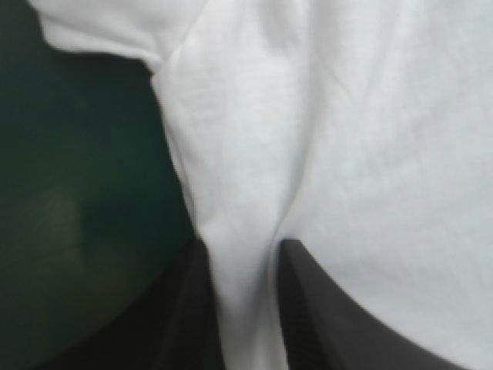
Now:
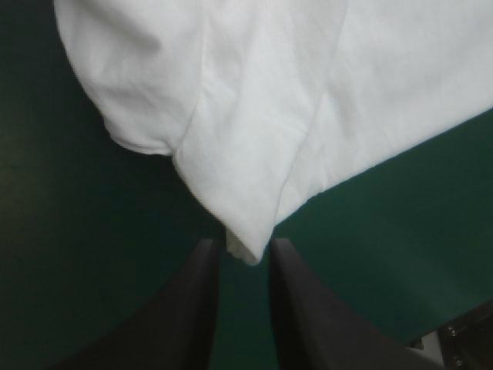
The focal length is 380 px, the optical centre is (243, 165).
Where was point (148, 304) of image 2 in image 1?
on the gripper
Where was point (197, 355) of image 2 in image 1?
on the gripper
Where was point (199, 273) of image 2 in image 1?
on the gripper
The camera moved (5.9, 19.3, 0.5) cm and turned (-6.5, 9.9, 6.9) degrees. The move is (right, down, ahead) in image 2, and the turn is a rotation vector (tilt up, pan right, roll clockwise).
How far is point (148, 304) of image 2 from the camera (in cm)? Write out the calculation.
In image 1: it moves with the camera, so can't triangulate
Depth by eye ≈ 8.0 cm
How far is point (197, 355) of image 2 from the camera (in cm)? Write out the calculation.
In image 1: it moves with the camera, so can't triangulate
Depth by eye ≈ 7.4 cm
